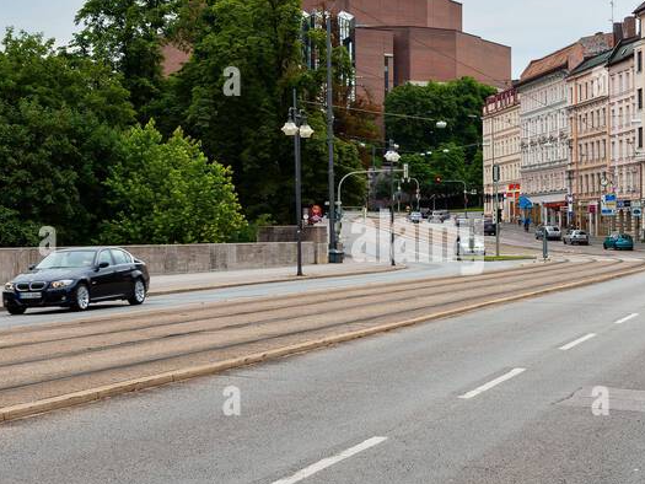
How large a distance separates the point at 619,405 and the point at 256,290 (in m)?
24.9

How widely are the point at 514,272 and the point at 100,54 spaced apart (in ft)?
118

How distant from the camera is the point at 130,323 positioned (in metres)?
23.1

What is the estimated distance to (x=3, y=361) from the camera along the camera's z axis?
16.0 m

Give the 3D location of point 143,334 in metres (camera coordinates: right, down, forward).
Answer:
(-2.91, 1.52, 20.42)

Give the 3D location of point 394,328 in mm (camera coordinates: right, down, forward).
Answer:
(1236, 1475, 20968)

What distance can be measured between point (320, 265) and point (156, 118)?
69.4ft

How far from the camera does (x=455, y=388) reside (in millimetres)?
13329

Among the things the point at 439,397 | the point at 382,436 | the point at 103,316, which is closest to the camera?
the point at 382,436

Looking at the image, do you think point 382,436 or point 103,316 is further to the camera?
point 103,316

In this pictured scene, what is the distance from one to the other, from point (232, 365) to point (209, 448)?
18.4 feet

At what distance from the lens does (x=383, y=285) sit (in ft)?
127

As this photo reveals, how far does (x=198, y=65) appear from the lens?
72054 mm

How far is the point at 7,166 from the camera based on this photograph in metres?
52.3

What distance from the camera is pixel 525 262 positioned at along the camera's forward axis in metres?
62.3

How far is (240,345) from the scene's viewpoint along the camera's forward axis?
1808cm

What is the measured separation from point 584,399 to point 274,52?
5801 cm

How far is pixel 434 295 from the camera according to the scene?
32.0m

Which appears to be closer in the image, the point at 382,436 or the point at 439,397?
the point at 382,436

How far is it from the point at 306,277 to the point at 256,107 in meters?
25.9

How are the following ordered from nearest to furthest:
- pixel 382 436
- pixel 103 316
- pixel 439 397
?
1. pixel 382 436
2. pixel 439 397
3. pixel 103 316

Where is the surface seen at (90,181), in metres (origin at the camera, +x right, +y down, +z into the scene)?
(-10.08, -2.62, 55.19)
